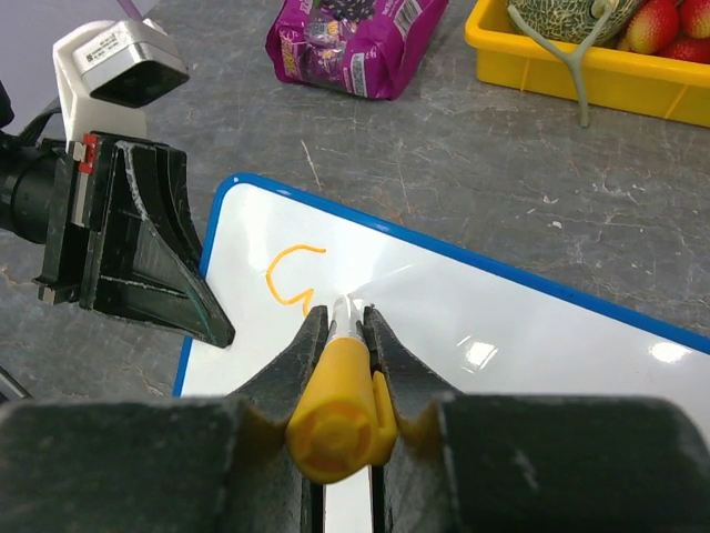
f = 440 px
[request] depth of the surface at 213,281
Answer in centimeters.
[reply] 25.2 cm
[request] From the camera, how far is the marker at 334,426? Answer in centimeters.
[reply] 6.7 cm
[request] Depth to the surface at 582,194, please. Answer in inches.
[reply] 14.4 in
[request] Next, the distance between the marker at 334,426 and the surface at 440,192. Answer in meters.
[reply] 0.345 m
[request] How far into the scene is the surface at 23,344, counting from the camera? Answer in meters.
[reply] 0.394 m
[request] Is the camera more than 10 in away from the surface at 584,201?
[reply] Yes
